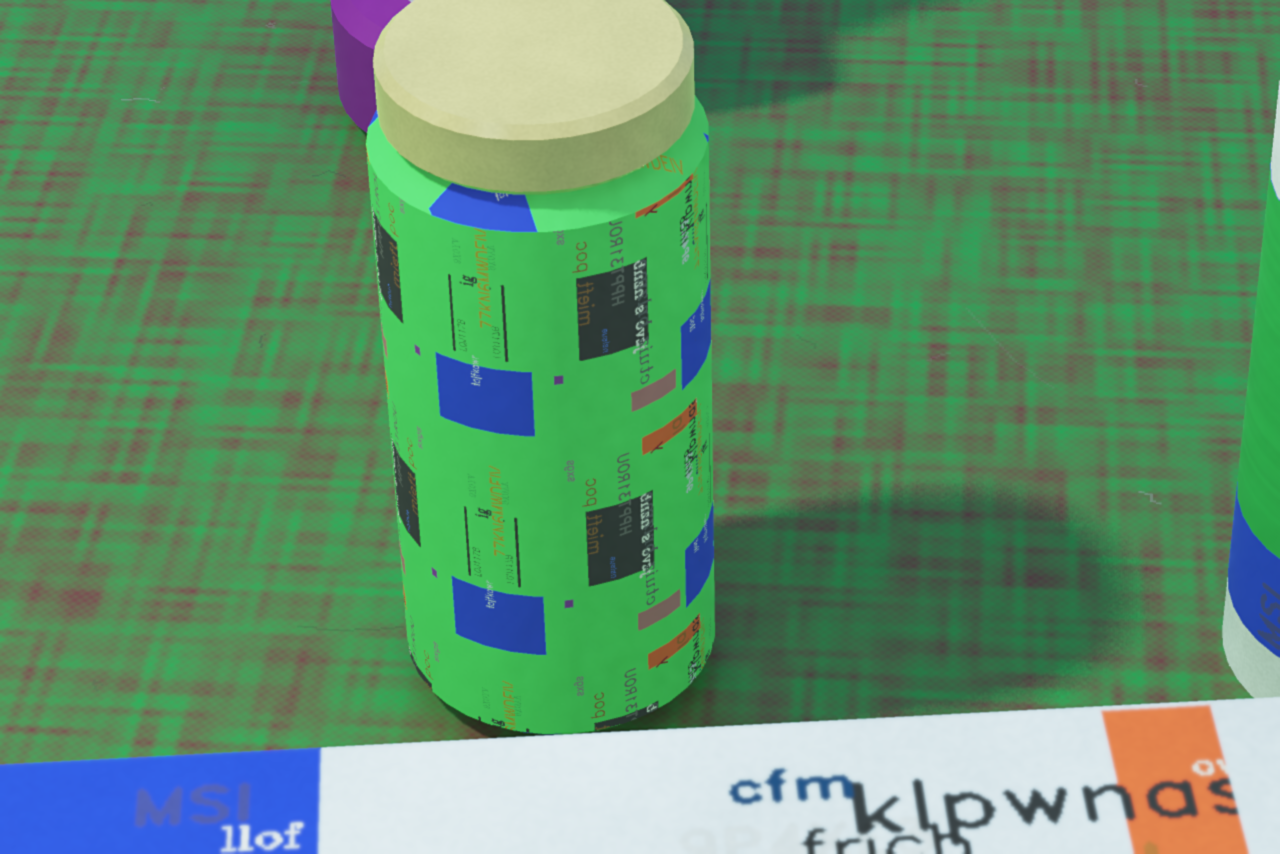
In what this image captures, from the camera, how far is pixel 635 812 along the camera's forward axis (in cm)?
30.5

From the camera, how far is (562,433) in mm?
665

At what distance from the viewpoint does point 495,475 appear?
0.673 metres

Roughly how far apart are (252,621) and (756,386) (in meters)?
0.134

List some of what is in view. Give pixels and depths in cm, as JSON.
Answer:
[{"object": "jar", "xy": [547, 353], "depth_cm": 65.3}]

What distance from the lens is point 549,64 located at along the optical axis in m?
0.643

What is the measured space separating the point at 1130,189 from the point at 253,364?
219 millimetres

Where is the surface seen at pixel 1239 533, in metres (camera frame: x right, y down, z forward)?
(0.120, 0.021, 0.714)

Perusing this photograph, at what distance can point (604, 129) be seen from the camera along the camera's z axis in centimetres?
63.0

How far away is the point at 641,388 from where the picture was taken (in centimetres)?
66.6

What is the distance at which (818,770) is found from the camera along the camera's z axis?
30.8cm

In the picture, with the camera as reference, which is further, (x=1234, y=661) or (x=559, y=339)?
(x=1234, y=661)

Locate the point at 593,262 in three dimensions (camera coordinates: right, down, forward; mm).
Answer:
(-8, -30, 643)

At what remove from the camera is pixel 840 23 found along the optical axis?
0.933 m

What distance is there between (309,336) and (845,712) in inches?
6.99

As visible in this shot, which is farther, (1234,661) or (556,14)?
(1234,661)

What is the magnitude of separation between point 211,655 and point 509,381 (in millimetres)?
120

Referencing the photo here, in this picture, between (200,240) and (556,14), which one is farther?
(200,240)
